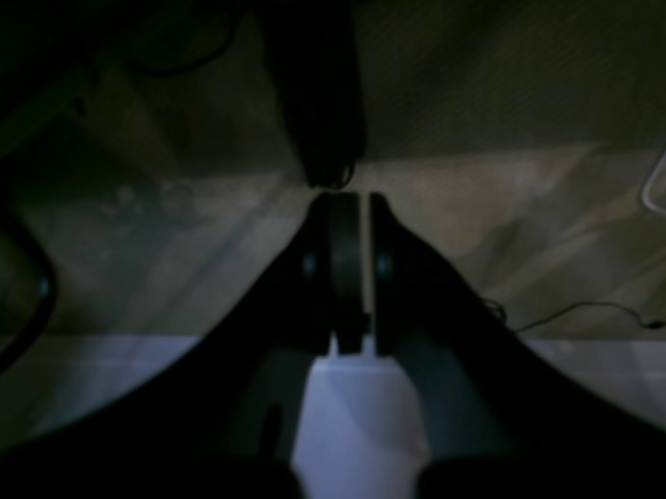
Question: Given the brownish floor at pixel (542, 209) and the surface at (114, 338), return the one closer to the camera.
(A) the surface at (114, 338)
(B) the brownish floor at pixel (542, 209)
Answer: (B) the brownish floor at pixel (542, 209)

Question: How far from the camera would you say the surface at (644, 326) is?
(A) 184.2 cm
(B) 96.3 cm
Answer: (B) 96.3 cm

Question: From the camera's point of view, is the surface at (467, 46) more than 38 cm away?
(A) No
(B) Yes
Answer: (B) Yes

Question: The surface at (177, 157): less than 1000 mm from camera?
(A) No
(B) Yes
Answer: (B) Yes

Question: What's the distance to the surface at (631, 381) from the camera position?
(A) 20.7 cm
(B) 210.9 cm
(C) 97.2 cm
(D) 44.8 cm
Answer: (C) 97.2 cm

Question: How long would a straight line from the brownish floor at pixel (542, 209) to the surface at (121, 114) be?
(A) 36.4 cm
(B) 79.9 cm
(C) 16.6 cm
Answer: (B) 79.9 cm

